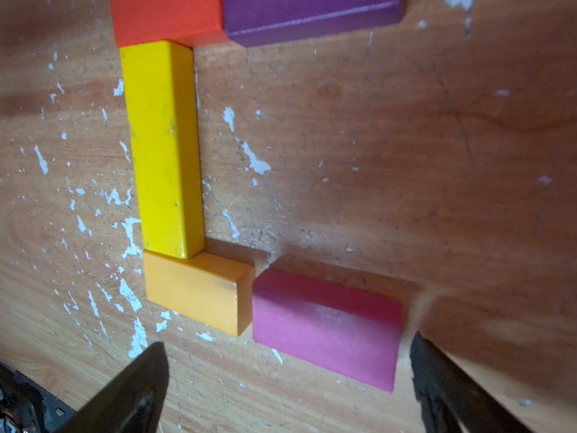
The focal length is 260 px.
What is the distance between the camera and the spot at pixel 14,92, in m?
0.184 m
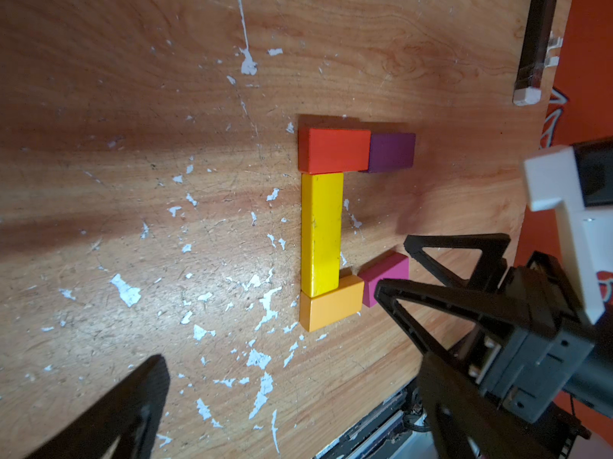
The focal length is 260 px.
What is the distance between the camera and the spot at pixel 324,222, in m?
0.195 m
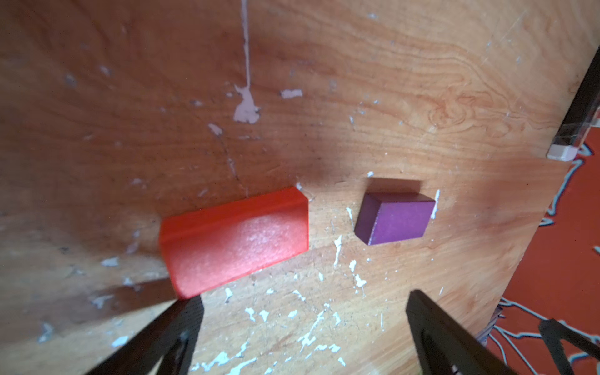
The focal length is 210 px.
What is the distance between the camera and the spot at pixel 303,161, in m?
0.105 m
